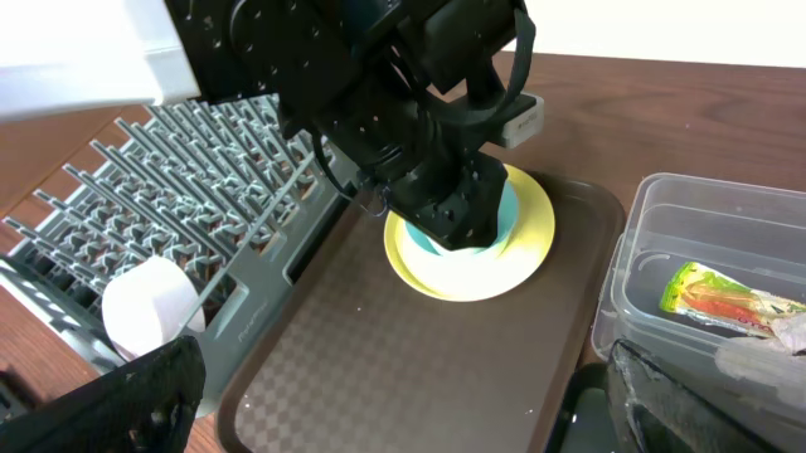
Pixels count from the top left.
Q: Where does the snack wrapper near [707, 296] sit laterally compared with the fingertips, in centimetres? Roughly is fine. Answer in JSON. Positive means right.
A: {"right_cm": 25}
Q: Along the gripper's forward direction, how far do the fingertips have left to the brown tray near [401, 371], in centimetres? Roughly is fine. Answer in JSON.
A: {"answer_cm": 23}
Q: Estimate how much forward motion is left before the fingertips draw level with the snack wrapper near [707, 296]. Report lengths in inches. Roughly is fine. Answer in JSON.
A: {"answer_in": 8}
